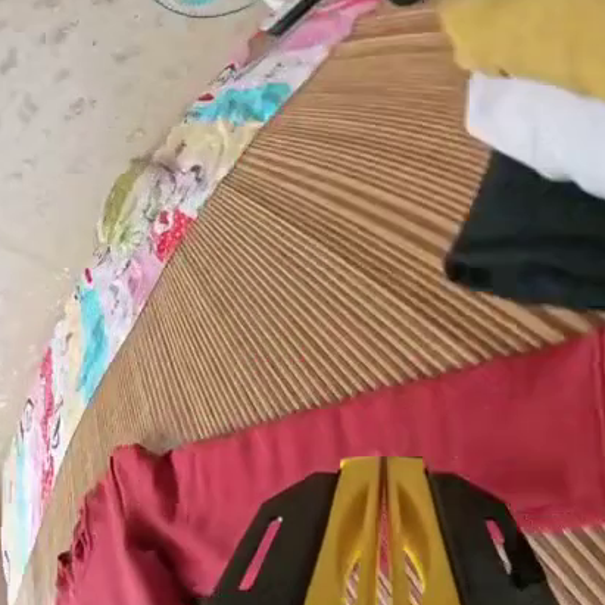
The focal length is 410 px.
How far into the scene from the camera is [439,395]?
0.787 feet

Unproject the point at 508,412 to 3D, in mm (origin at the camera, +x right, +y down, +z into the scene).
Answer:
(113, 55, 202)

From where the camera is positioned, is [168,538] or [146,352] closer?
[168,538]

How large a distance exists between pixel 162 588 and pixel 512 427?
0.354 m

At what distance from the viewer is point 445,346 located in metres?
0.258

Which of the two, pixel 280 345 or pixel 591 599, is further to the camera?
pixel 280 345

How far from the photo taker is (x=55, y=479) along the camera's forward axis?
0.833 metres

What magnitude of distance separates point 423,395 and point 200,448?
244 millimetres

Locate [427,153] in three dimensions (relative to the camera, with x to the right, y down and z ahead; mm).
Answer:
(107, -143, 376)

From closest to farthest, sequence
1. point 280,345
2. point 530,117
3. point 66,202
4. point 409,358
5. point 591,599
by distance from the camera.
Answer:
point 591,599 < point 530,117 < point 409,358 < point 280,345 < point 66,202

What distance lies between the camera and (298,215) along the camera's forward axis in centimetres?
48.1

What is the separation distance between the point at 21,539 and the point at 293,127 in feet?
4.231

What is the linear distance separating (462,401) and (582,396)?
2.82 inches

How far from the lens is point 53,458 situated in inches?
35.26

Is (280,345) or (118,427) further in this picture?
(118,427)

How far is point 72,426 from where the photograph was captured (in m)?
0.834

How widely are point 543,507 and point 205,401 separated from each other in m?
0.367

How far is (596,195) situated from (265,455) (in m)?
0.295

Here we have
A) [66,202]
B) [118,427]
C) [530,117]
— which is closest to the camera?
[530,117]

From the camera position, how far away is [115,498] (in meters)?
0.455

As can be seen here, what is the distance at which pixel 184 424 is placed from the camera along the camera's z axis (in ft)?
1.513

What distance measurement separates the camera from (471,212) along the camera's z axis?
24.9 centimetres

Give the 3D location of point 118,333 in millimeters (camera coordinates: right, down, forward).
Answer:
(-379, 42, 835)
